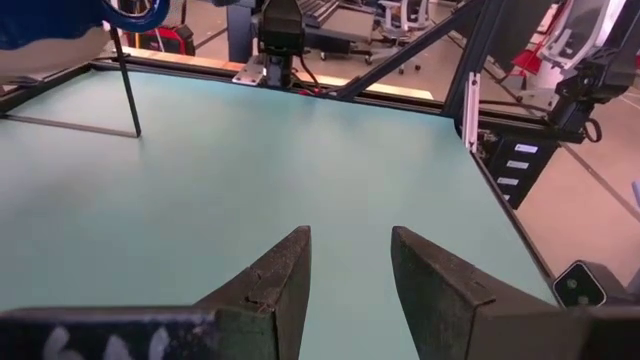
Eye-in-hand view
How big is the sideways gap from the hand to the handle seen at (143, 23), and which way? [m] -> Left 0.149 m
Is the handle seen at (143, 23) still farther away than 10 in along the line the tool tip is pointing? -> No
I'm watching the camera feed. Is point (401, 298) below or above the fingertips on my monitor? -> Below
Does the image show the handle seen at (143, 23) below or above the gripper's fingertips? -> Above
